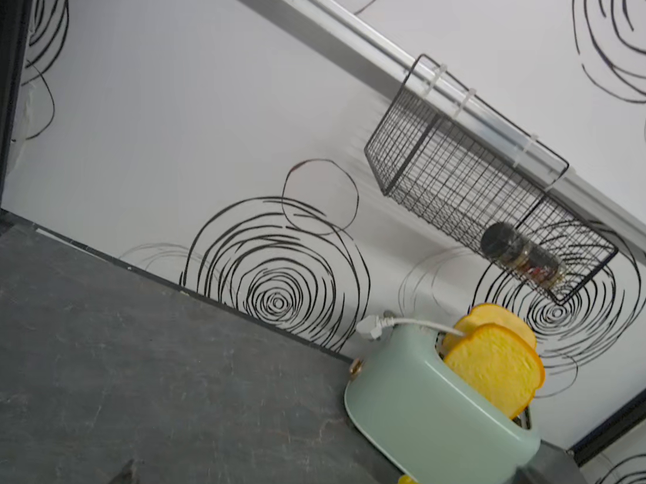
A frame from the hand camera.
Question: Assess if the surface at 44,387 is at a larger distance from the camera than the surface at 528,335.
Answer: no

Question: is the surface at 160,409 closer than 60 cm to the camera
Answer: yes

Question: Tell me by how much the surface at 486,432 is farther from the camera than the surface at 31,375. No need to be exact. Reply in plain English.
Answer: 8 cm, approximately.

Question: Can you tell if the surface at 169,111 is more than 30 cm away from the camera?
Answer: yes

